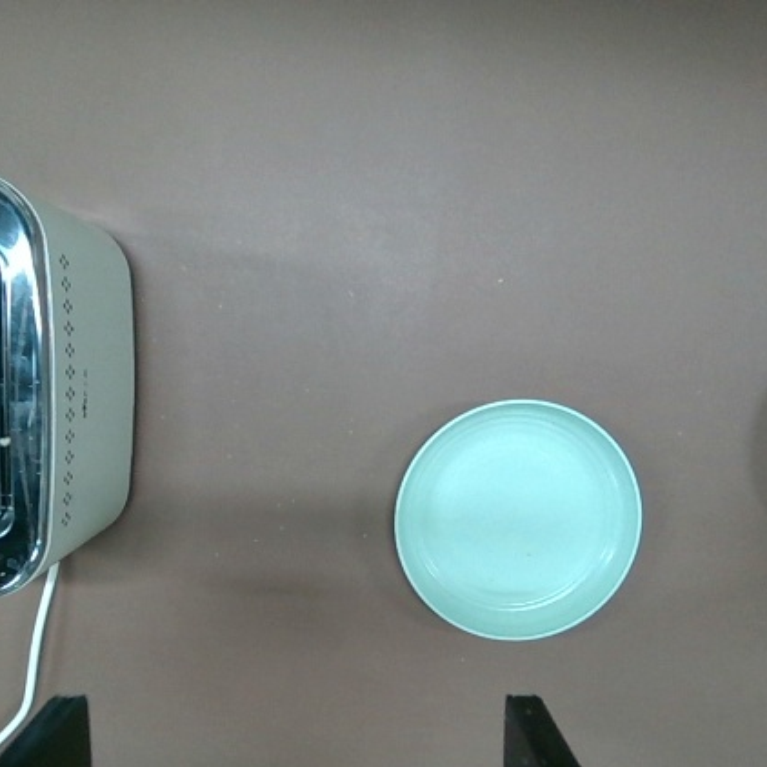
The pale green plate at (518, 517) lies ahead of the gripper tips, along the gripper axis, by 42 centimeters.
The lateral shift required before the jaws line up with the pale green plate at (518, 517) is 15 centimeters to the right.
